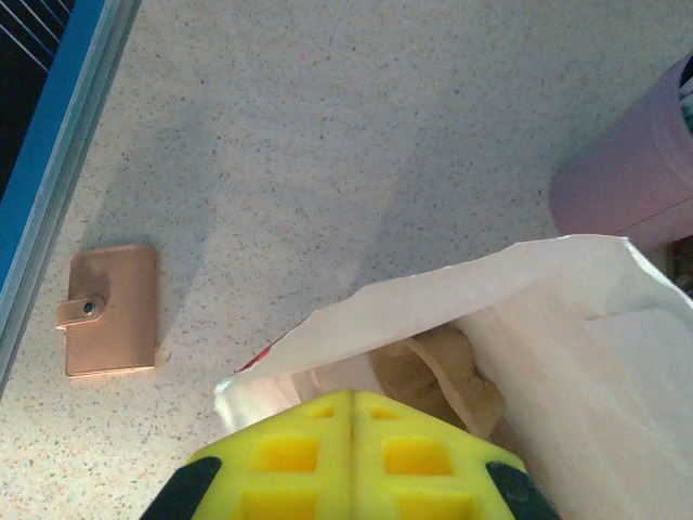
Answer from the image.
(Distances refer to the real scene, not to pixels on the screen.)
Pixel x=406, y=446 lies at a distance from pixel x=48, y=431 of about fifteen inches.
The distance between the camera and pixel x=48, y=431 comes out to thirteen inches.
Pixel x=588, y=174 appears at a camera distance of thirteen inches.
